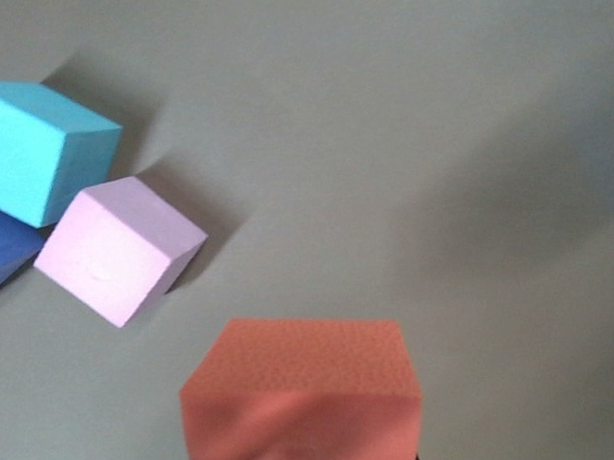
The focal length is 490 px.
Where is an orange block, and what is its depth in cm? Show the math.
Position in the image: (301, 409)
Opposite edges: (189, 453), (415, 453)
Size in pixels = 415 - 189 = 226 px
Real size ~ 5.8 cm
Depth = focal length * real size / size in pixels = 490 * 5.8 / 226 = 12.6 cm
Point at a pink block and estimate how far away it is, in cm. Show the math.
Position in the image: (118, 248)
Opposite edges: (80, 299), (157, 196)
Size in pixels = sqrt((157 - 80)**2 + (299 - 196)**2) = 129 px
Real size ~ 8.0 cm
Depth = focal length * real size / size in pixels = 490 * 8.0 / 129 = 30.4 cm
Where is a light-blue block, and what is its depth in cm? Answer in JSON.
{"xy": [27, 147], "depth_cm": 26.0}
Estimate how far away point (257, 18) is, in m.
0.282
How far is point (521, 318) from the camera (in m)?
0.334
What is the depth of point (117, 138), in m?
0.313
